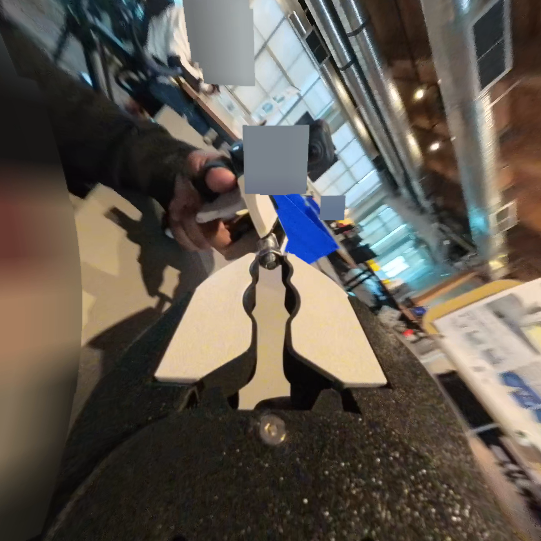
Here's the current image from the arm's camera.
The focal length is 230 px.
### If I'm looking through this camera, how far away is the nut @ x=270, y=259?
Maybe 13.7 cm.

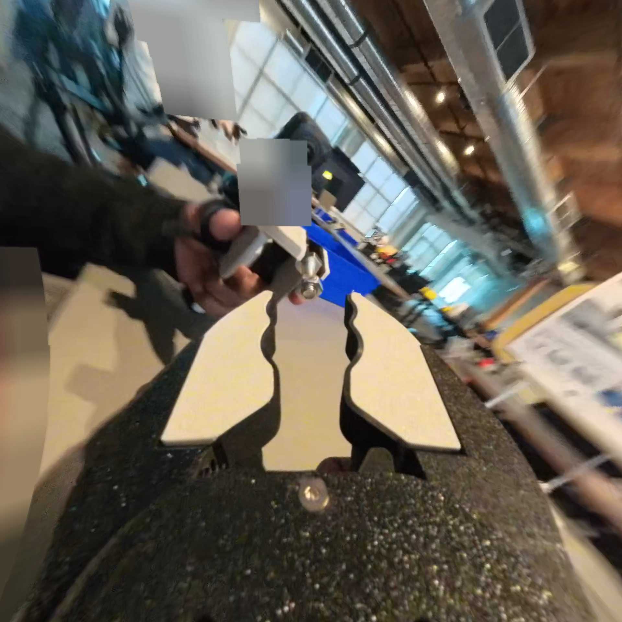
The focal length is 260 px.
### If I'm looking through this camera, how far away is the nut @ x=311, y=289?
Maybe 13.9 cm.

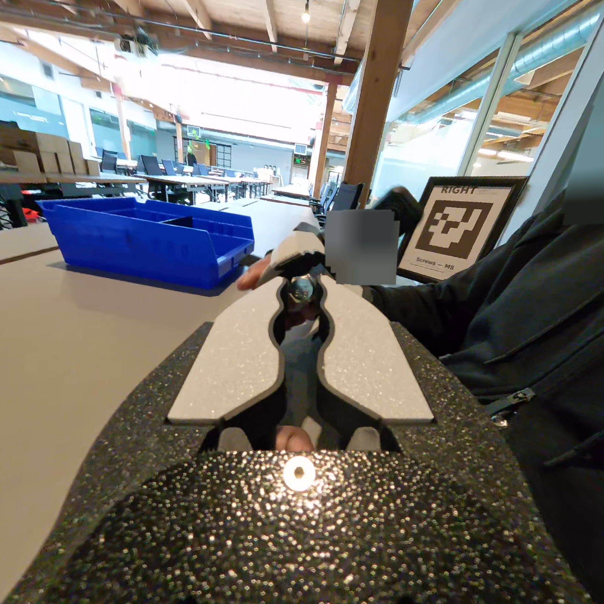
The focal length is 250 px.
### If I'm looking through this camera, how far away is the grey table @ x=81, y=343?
Maybe 27.1 cm.

